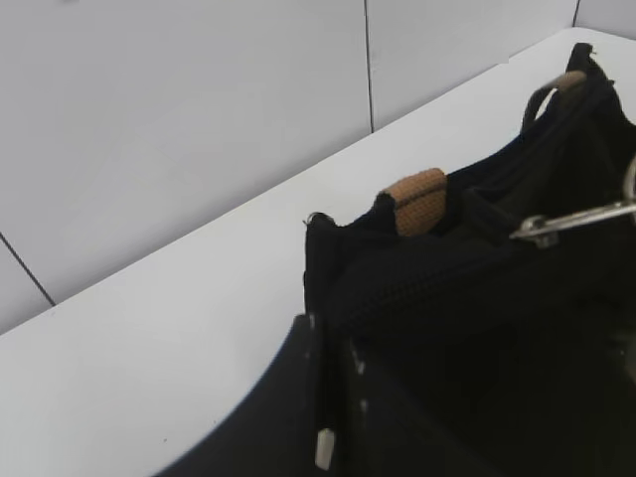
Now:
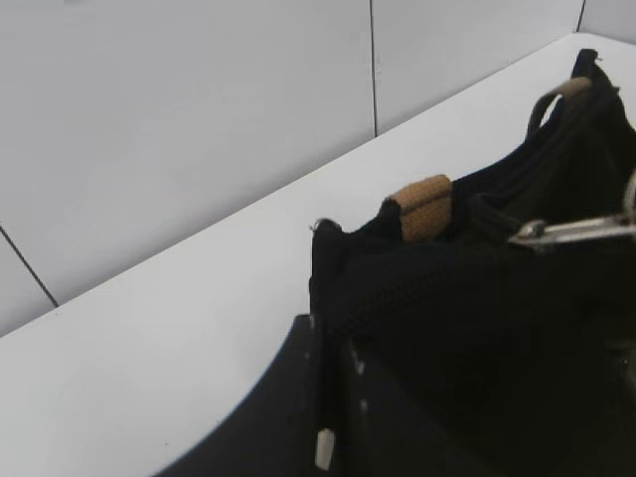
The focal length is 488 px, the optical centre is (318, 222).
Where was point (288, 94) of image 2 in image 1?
[284, 90]
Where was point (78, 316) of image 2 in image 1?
[75, 314]
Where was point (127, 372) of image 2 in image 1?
[125, 369]
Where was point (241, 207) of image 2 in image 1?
[239, 204]
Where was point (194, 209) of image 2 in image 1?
[191, 206]
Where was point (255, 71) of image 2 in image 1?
[251, 66]
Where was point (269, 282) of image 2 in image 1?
[267, 278]
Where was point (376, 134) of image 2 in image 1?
[372, 130]
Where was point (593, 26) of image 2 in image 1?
[590, 21]
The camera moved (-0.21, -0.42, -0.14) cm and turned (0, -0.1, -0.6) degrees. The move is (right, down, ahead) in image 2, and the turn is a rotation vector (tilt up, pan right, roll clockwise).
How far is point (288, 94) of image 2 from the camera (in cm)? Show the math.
Same point in image 1: (284, 90)
Lens distortion: small
With the camera's turn undone = (284, 90) rotated by (0, 0.1, 0.6) degrees = (286, 90)
Parallax in y = 90 - 94 = -4 px, too small to triangulate
Estimated depth ~ 49.4 cm
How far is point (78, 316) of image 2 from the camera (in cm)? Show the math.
Same point in image 1: (75, 314)
Lens distortion: small
With the camera's turn undone = (75, 314) rotated by (0, 0.1, 0.6) degrees = (75, 311)
Parallax in y = 311 - 316 = -5 px, too small to triangulate
Estimated depth ~ 43.1 cm
